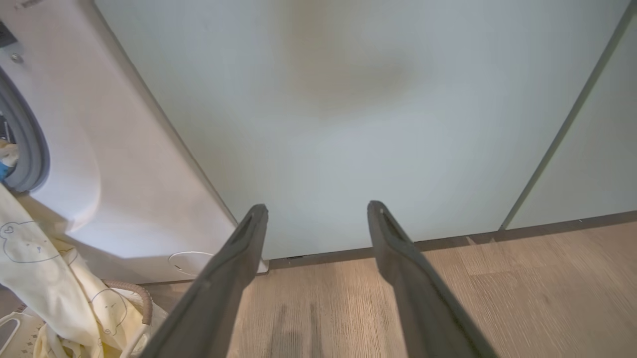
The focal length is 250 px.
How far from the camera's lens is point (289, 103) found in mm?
227

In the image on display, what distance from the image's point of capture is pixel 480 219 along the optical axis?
38.8 centimetres

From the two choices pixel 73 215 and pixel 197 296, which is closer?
pixel 197 296

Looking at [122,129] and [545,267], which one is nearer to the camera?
[122,129]

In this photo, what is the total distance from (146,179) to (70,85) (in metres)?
0.119

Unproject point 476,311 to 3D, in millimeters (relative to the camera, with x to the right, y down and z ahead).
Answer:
(274, 224, 411)

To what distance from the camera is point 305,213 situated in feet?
1.148

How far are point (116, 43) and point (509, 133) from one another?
15.19 inches

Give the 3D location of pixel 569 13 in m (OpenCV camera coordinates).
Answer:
(0.204, -0.136, 0.180)

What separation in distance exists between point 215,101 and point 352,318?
410mm

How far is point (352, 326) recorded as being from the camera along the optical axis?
1.384ft

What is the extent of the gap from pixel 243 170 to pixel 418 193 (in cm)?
23.2

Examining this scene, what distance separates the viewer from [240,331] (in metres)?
0.444

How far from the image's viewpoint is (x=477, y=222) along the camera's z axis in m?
0.392

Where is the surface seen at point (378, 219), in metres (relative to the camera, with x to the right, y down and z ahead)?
(0.024, 0.015, 0.094)

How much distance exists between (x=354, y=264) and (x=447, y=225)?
0.197m

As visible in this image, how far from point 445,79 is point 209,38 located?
0.203 metres

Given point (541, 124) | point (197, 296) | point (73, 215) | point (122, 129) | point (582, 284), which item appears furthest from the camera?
point (582, 284)

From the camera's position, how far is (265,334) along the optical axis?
0.432 metres

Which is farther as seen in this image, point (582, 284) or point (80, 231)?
point (582, 284)

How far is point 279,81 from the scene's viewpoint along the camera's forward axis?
0.211 m

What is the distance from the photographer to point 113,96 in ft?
0.693

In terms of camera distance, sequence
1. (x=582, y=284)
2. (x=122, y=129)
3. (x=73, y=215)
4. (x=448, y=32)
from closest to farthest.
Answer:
(x=448, y=32) → (x=122, y=129) → (x=73, y=215) → (x=582, y=284)
